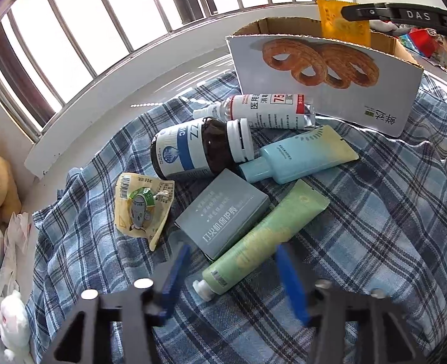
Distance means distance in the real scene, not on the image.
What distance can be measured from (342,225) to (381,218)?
1.40 inches

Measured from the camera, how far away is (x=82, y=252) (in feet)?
0.58

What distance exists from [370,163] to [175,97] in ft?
0.94

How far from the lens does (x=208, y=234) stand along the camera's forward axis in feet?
0.45

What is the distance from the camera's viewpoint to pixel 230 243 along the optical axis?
0.13m

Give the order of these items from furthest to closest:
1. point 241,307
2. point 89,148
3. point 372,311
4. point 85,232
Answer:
point 89,148
point 85,232
point 241,307
point 372,311

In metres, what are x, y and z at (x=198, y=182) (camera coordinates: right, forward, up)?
(-0.024, 0.188, -0.001)

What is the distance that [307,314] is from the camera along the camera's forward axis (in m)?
0.06

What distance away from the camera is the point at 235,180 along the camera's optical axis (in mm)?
156

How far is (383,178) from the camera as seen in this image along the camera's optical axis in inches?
5.22

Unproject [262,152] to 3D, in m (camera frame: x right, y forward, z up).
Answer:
(0.034, 0.168, 0.026)

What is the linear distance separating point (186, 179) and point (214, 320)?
11.8 centimetres

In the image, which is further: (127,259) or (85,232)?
(85,232)

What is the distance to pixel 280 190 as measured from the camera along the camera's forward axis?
0.16 metres

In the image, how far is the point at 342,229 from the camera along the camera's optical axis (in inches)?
4.93

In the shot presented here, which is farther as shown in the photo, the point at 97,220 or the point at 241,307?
the point at 97,220

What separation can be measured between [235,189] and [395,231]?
0.437 ft
